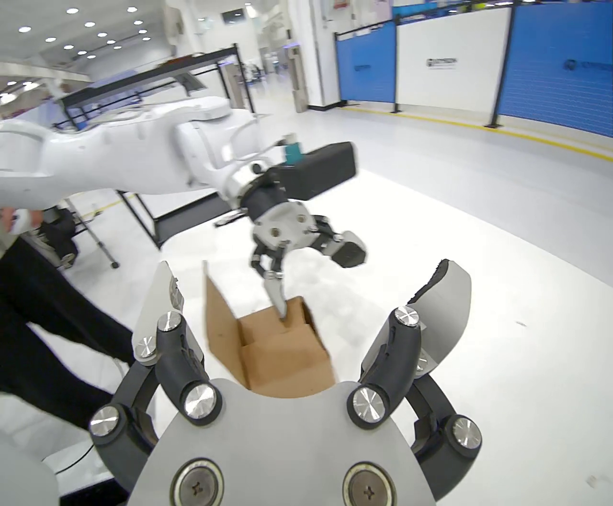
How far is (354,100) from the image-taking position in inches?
144.74

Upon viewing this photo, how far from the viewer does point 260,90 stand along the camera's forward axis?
4.612 meters

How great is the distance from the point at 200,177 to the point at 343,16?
4747mm

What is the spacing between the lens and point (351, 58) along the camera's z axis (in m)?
3.343

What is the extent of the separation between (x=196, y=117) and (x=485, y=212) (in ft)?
5.684

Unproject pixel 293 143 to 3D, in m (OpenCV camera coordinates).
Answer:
(0.005, -0.090, 0.188)

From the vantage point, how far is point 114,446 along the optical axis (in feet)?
0.198

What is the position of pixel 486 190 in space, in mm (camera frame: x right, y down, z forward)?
(1413, -436, 1492)

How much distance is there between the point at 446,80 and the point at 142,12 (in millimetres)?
5444

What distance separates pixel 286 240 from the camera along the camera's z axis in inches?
10.11

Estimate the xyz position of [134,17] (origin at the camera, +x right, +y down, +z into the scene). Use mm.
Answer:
(-2835, -4480, 3976)

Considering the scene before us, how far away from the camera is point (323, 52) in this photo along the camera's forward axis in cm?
351.7

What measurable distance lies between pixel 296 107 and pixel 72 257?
4218 millimetres

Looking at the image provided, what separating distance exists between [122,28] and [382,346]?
664.9cm

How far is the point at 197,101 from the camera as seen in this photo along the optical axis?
0.280 meters

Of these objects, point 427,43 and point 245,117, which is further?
point 427,43

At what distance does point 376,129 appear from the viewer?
290.8 cm

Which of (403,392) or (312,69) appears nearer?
(403,392)

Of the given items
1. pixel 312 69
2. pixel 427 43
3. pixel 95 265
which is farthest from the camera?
pixel 312 69

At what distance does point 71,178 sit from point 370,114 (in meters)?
4.124

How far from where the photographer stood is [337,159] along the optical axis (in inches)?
7.37

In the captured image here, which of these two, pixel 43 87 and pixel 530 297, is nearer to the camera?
pixel 530 297

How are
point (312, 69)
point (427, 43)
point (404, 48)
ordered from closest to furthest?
point (427, 43) < point (404, 48) < point (312, 69)
